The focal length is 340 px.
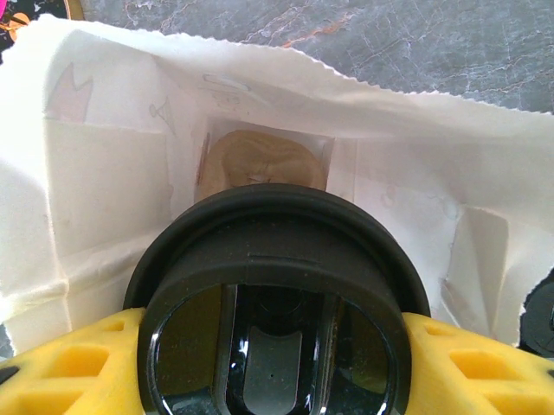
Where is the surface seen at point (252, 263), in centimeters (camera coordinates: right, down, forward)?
(-0.6, 1.2, 6.9)

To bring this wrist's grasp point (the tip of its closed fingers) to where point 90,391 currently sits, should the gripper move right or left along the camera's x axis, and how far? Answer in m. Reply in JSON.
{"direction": "left", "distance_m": 0.035}

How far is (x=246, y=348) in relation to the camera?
0.276 ft

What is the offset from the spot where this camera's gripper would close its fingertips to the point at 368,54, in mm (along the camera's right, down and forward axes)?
(81, -175, 220)

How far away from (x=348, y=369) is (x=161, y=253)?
0.181ft

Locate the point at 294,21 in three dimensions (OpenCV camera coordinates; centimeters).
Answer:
(1.4, -18.0, 33.0)

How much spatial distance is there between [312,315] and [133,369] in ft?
0.141

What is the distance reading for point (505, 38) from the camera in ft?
0.923

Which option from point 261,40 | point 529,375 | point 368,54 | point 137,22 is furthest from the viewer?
point 137,22

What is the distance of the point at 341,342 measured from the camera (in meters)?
0.080

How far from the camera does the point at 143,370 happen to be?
0.262 ft

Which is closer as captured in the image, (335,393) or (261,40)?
(335,393)

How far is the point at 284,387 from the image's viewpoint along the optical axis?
84mm

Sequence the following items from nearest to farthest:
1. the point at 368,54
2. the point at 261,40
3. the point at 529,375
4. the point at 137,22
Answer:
the point at 529,375 < the point at 368,54 < the point at 261,40 < the point at 137,22

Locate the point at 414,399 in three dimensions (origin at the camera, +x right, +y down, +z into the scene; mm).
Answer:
(32, 46, 80)

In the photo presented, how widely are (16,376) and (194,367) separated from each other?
3.4cm

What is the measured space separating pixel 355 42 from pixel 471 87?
11.1 centimetres

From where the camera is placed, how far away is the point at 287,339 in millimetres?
84

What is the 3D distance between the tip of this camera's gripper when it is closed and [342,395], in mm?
22

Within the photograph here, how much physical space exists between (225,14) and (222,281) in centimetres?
35.5

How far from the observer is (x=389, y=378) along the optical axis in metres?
0.077

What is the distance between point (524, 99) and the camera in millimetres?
282

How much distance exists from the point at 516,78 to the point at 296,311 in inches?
12.12

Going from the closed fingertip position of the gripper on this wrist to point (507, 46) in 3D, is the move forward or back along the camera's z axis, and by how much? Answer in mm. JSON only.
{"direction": "forward", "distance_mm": 188}

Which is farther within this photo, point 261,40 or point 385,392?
point 261,40

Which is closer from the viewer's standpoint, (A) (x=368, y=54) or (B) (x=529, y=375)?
(B) (x=529, y=375)

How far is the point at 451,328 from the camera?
0.082m
